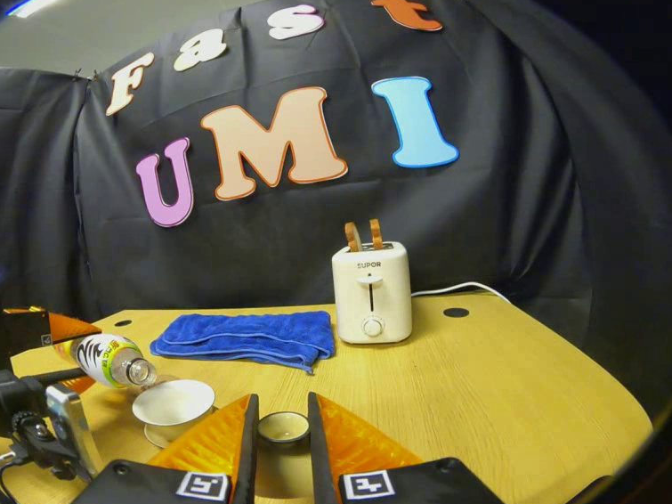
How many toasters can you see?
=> There is one toaster.
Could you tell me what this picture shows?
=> A robot gripper with orange fingers reaches over a wooden table holding a blue towel, a white toaster and a white cup, with a bottle at the left and colourful letters on a black curtain behind.
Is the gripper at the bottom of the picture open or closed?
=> It is partly open, with a gap between its two fingers.
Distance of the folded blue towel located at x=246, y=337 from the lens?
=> 0.461 meters.
